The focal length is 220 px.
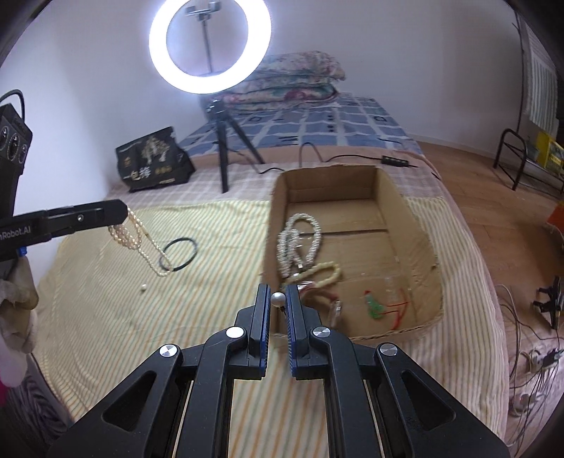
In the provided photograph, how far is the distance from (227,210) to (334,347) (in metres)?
0.34

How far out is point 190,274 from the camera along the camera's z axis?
0.29 metres

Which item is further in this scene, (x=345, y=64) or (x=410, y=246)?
(x=345, y=64)

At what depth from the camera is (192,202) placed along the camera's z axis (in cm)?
43.0

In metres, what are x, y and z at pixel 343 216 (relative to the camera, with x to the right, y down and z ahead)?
(0.101, -0.028, 0.323)

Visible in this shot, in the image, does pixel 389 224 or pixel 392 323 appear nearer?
pixel 392 323

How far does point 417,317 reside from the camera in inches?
7.38

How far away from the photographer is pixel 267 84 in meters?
0.93

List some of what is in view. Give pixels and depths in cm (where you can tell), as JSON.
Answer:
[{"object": "tripod", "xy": [222, 155], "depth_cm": 43.2}, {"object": "black printed bag", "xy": [153, 166], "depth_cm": 48.8}, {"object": "white bead necklace", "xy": [300, 243]}, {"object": "loose pearl", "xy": [143, 288], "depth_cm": 27.9}, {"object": "black ring bangle", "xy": [180, 254]}, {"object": "yellow striped cloth", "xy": [212, 282], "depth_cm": 27.7}]

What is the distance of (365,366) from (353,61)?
1652 mm

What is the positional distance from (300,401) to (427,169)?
0.49 metres

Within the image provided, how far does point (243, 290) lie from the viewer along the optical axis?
26.2 centimetres

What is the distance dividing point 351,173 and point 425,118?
152.4 centimetres

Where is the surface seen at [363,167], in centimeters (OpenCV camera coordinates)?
(13.6, -10.6, 31.6)

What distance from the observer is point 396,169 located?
418 mm

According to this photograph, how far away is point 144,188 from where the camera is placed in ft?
1.76

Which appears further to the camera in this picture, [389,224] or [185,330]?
[389,224]

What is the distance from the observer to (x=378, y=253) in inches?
10.45
